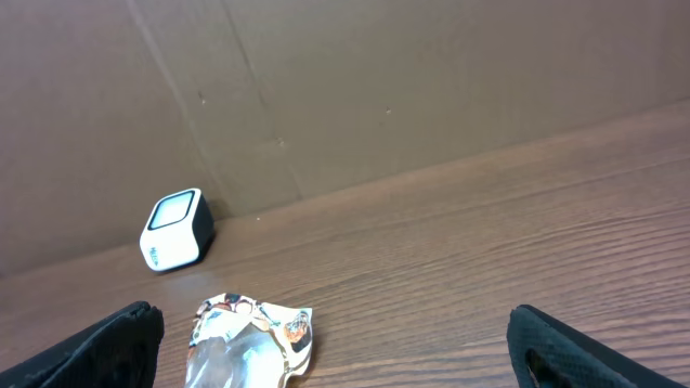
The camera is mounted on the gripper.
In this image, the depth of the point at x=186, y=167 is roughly 65.1 centimeters.
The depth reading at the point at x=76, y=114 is 62.2 centimeters.
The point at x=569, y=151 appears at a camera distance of 52.5 centimeters.
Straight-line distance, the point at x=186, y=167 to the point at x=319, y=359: 47.2 centimeters.
